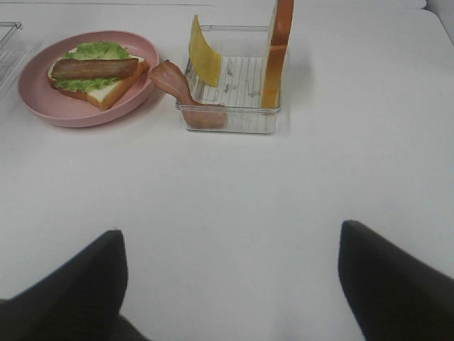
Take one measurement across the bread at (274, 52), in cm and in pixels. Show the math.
Actual size: about 2.1 cm
Opposite edges: (267, 51), (284, 55)
Size in pixels = sqrt((284 - 267)^2 + (55 - 51)^2) = 17 px
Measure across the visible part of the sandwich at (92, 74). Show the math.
Actual size: about 11.2 cm
Opposite edges: (71, 96), (121, 46)
Size in pixels = sqrt((121 - 71)^2 + (96 - 46)^2) = 71 px
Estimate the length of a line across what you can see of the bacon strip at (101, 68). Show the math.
Actual size: about 12.6 cm
Opposite edges: (52, 69), (136, 68)
Size in pixels = sqrt((136 - 52)^2 + (69 - 68)^2) = 84 px
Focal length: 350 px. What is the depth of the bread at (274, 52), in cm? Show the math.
Distance from the camera = focal length * actual size / size in pixels = 350 * 2.1 / 17 = 43.2 cm
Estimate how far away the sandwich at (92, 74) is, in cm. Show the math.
Distance from the camera = focal length * actual size / size in pixels = 350 * 11.2 / 71 = 55.2 cm
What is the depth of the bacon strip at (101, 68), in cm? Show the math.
Distance from the camera = focal length * actual size / size in pixels = 350 * 12.6 / 84 = 52.5 cm
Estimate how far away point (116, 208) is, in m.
0.405
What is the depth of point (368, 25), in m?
0.625
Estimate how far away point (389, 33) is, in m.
0.608
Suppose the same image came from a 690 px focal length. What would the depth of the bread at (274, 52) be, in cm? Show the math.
Distance from the camera = focal length * actual size / size in pixels = 690 * 2.1 / 17 = 85.2 cm
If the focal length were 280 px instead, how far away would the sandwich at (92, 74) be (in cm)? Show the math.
Distance from the camera = focal length * actual size / size in pixels = 280 * 11.2 / 71 = 44.2 cm
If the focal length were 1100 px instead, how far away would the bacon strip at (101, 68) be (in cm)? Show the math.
Distance from the camera = focal length * actual size / size in pixels = 1100 * 12.6 / 84 = 165.0 cm
